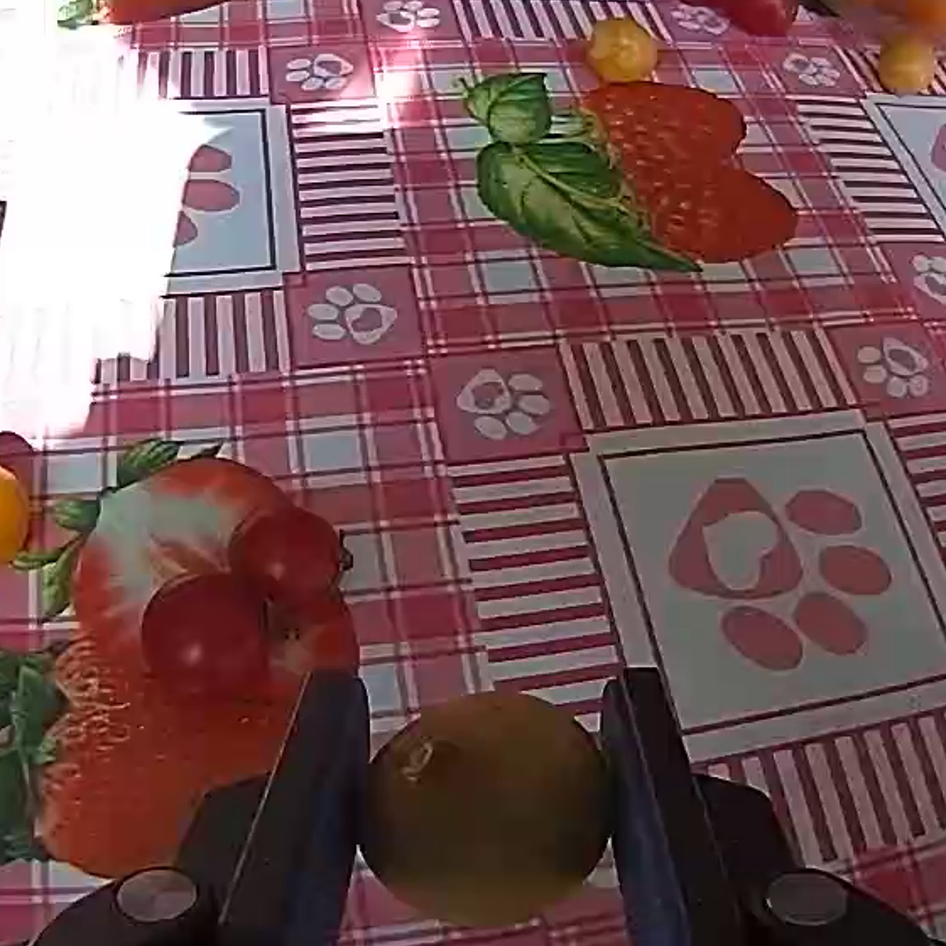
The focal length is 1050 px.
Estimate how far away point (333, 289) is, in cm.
23.3
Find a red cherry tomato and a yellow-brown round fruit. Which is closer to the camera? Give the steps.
Red cherry tomato: at (206, 630), depth: about 16.6 cm
Yellow-brown round fruit: at (489, 798), depth: about 10.3 cm
Compare the depths: 10.3 < 16.6
Answer: yellow-brown round fruit
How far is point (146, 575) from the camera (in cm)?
18.8
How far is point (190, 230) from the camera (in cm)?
24.0
